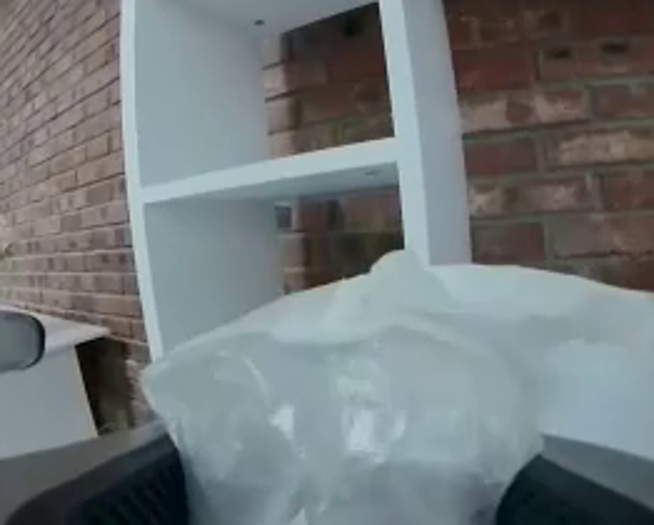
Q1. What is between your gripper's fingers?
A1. A whitish, translucent plastic bag

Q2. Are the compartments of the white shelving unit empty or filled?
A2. The parts of the compartments that can be seen look empty.

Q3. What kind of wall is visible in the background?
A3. It is a wall of reddish-brown bricks.

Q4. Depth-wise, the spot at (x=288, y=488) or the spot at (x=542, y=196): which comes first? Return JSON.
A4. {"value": "spot at (x=288, y=488)"}

